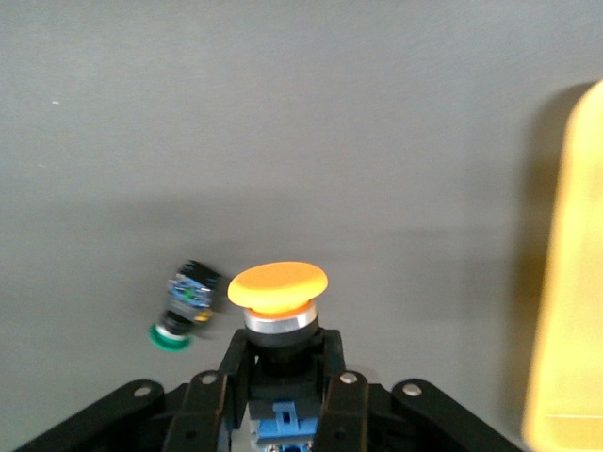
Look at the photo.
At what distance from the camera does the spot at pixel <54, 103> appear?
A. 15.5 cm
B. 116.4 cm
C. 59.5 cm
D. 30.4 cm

D

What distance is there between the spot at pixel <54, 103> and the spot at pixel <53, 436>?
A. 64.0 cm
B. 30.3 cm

B

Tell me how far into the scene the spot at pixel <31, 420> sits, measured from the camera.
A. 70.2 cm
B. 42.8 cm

B

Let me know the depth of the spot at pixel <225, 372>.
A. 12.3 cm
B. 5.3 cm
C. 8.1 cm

A

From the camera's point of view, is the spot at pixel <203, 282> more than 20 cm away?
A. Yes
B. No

A

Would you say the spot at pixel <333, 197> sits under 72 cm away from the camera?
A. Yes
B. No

A

